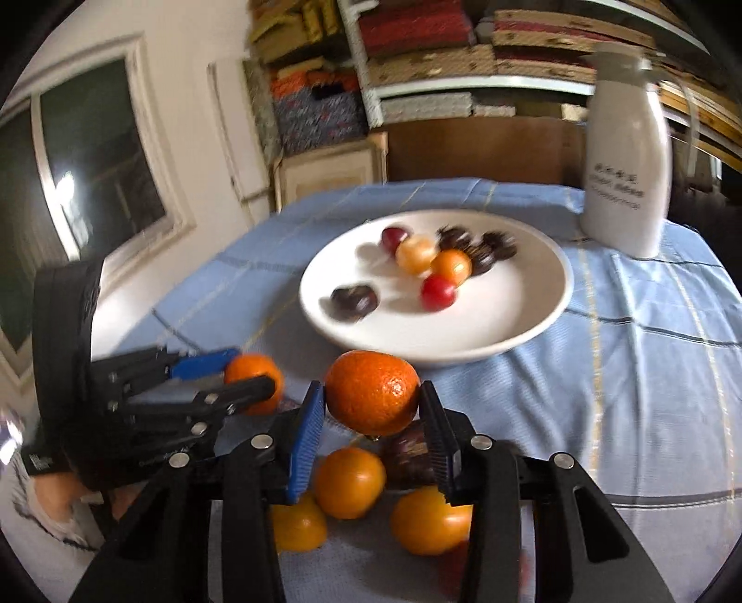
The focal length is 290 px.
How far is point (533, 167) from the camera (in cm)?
86.9
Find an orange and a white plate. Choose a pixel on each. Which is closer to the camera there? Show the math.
Orange: pixel (369, 388), depth ≈ 11.1 cm
White plate: pixel (501, 308), depth ≈ 23.2 cm
Compare the depths: 11.1 < 23.2
Closer to the camera: orange
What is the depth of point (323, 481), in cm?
12.8
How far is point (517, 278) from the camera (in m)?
0.259
